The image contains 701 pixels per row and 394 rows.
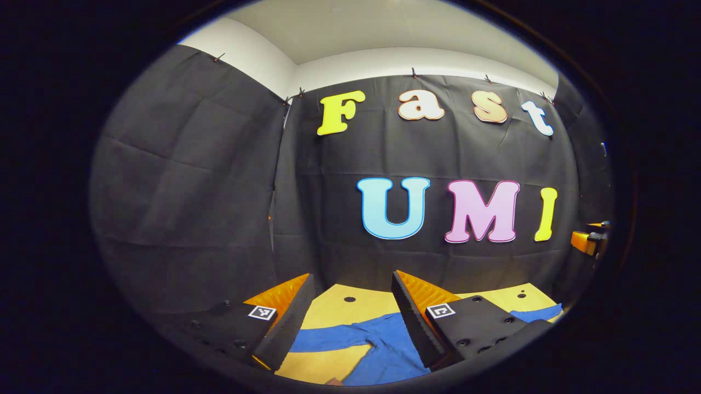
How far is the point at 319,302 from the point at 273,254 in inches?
16.26

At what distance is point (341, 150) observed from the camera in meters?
0.85

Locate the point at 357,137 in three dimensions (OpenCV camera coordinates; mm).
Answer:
(33, -365, 818)

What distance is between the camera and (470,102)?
1.939 feet

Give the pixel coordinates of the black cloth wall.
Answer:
(191, 192)

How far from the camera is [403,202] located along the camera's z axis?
72.4 centimetres

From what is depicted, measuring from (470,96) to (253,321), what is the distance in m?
1.10

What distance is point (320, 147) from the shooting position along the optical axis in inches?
35.47

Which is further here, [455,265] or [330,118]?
[330,118]

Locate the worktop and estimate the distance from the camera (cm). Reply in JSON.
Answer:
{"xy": [334, 306], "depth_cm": 60.0}

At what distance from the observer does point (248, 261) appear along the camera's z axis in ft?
2.37

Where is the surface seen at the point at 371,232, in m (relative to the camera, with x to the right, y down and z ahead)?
(0.091, 0.154, 0.771)

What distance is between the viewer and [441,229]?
661 mm

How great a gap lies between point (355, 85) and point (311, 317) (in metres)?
1.34

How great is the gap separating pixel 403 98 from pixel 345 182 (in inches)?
23.55

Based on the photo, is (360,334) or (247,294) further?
(247,294)

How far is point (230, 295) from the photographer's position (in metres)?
0.57

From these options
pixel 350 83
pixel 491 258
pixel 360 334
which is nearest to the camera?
pixel 360 334

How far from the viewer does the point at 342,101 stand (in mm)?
869
